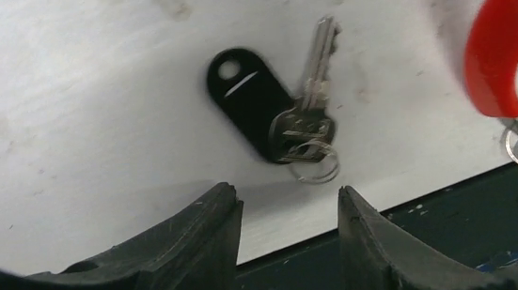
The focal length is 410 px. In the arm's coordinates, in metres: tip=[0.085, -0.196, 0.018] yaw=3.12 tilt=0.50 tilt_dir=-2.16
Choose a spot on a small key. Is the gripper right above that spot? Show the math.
Small key: at (304, 124)
Where the gripper would land: (279, 176)
Offset right in the picture ≈ 0.009 m
Offset up in the picture ≈ 0.023 m
Picture right, in the arm's axes = (cos(yaw), sin(yaw)) = (cos(3.12), sin(3.12)) = (-1.000, 0.022)
Picture up, in the arm's axes = (-sin(yaw), cos(yaw)) = (-0.022, -1.000)
Move = offset right · picture right + offset up · picture up = 0.009 · (-1.000, 0.022) + 0.023 · (-0.022, -1.000) = (-0.010, -0.023) m
Target = tip + move = (0.085, -0.196) + (-0.010, -0.023) = (0.075, -0.219) m
Length of the move = √((-0.010)² + (-0.023)²) = 0.025 m
Lined up (within 0.02 m)? 0.025 ≥ 0.02, so no
